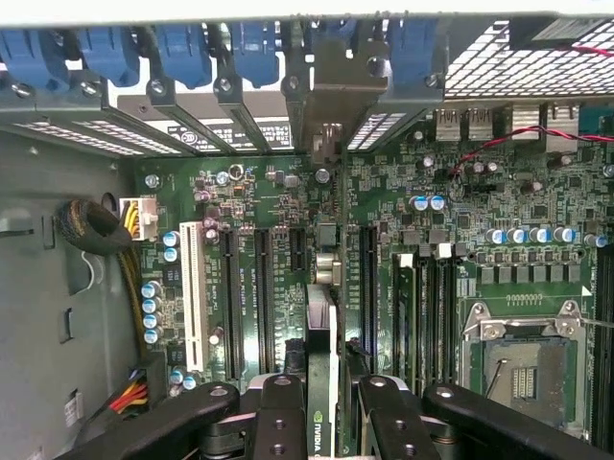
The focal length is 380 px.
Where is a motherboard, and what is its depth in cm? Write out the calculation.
Location: (459, 278)
Opposite edges: (142, 244), (595, 291)
Size in pixels = sqrt((595 - 142)^2 + (291 - 244)^2) = 455 px
Physical size ≈ 27.4 cm
Depth = focal length * physical size / size in pixels = 380 * 27.4 / 455 = 22.9 cm
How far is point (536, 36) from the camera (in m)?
0.088
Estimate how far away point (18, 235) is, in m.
0.142
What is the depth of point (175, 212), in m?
0.223
